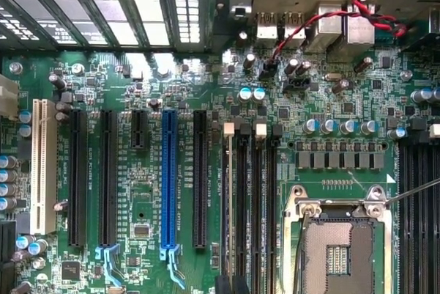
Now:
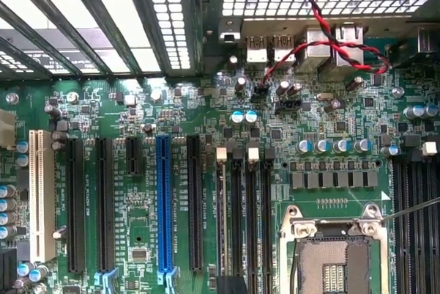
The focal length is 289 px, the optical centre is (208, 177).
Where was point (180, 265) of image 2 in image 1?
[183, 243]
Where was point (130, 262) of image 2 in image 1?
[132, 239]
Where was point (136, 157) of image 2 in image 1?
[142, 131]
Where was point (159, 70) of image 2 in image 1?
[167, 43]
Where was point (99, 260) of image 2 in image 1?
[100, 235]
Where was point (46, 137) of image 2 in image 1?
[50, 107]
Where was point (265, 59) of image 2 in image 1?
[275, 36]
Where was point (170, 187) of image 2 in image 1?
[176, 163]
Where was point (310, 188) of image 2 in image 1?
[315, 168]
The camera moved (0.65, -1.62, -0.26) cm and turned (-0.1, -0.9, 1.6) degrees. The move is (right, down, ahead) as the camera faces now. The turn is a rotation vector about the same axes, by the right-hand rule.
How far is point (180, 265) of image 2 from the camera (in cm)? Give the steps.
Match in image 1: (183, 243)
Lens distortion: small
Corrected for the turn = (183, 243) rotated by (0.1, 0.9, -1.6) degrees = (189, 243)
Disparity in y = 243 - 265 = -22 px
Pixels from centre = 243 - 177 = 66 px
Depth = (focal length × move down - pixels from centre × move ahead) / disparity = (289 × (-1.62) - 66 × (-0.26)) / (-22) = (-468.18 - (-17.16)) / (-22) = -451.02 / (-22) = 20.5 cm
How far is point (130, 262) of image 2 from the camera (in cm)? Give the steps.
Match in image 1: (132, 239)
Lens distortion: small
Corrected for the turn = (132, 239) rotated by (0.1, 0.9, -1.6) degrees = (139, 240)
Disparity in y = 240 - 262 = -22 px
Pixels from centre = 240 - 177 = 63 px
Depth = (focal length × move down - pixels from centre × move ahead) / disparity = (289 × (-1.62) - 63 × (-0.26)) / (-22) = (-468.18 - (-16.38)) / (-22) = -451.8 / (-22) = 20.5 cm
